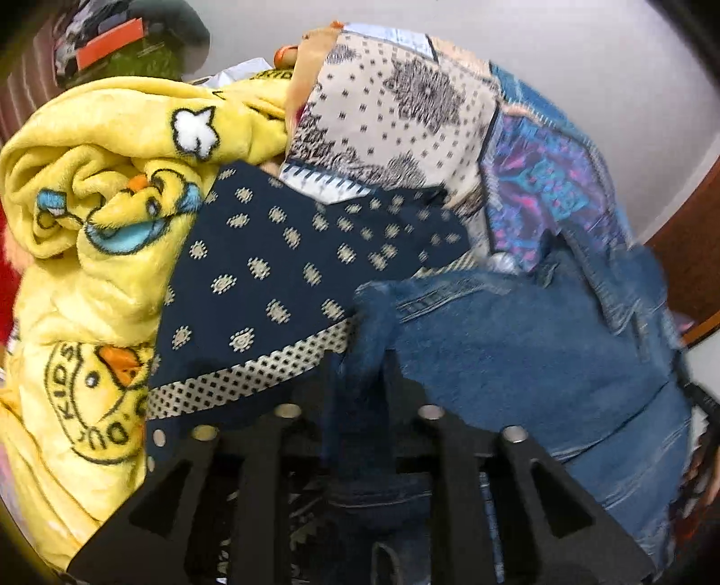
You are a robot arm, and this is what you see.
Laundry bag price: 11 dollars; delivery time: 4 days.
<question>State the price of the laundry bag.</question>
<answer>The laundry bag costs 11 dollars.</answer>
<question>Which of the spot at pixel (224, 425) and the spot at pixel (439, 314) is the camera farther from? Answer in JSON.</question>
<answer>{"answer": "spot at pixel (439, 314)"}</answer>
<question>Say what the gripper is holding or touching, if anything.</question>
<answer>Possibly the blue denim</answer>
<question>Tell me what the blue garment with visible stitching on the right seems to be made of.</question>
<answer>It seems to be made of denim.</answer>
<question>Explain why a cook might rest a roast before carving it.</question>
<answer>Resting a roast helps it keep more of its juices when it is carved.</answer>
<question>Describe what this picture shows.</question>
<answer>A black gripper is in front of a heap of clothes and fabrics, including a fluffy yellow duck-print blanket, a navy patterned cloth and blue denim, against a pale wall.</answer>
